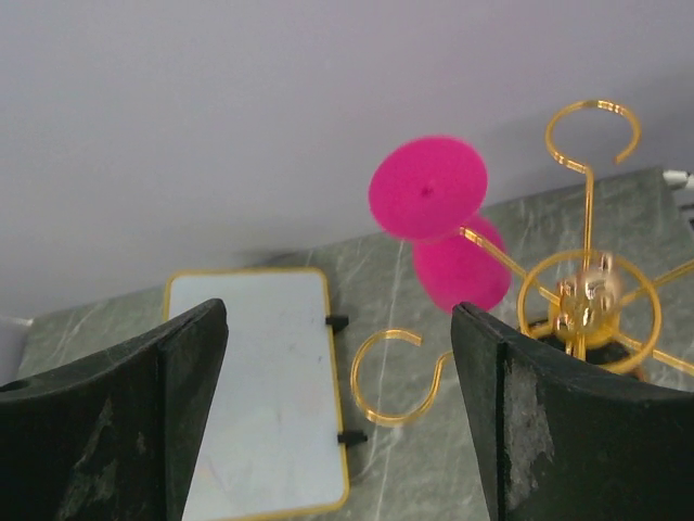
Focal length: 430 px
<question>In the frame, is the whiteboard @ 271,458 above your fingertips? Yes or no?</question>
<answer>No.</answer>
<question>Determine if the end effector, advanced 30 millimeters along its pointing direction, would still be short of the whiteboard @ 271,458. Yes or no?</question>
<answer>Yes</answer>
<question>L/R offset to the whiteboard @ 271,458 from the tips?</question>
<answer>It's 91 millimeters to the left.</answer>
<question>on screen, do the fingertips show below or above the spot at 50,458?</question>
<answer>In the picture, the fingertips are above the spot at 50,458.</answer>
